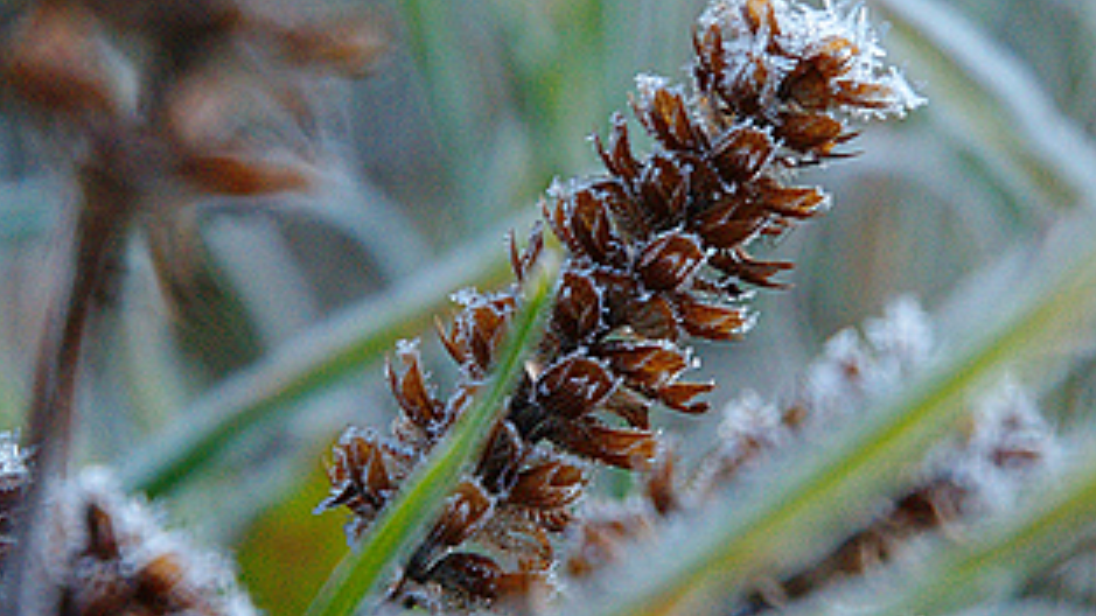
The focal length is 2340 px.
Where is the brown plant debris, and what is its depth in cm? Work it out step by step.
Pixel: (632, 285)
Endpoints: (400, 593), (842, 12)
Span in the image = sqrt((842 - 400)**2 + (593 - 12)**2) = 730 px
Physical span ~ 4.0 cm
Distance = focal length * physical span / span in the image = 2340 * 4.0 / 730 = 12.8 cm
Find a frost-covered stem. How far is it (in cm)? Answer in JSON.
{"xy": [29, 572], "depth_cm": 11.3}
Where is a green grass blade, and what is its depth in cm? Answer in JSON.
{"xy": [653, 607], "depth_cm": 11.1}
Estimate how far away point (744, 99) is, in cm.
12.5
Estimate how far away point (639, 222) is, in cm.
12.7
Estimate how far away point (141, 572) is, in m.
0.129
